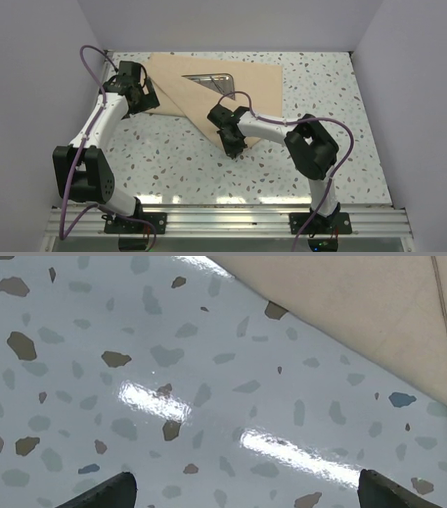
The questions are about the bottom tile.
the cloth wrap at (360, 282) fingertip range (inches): 7
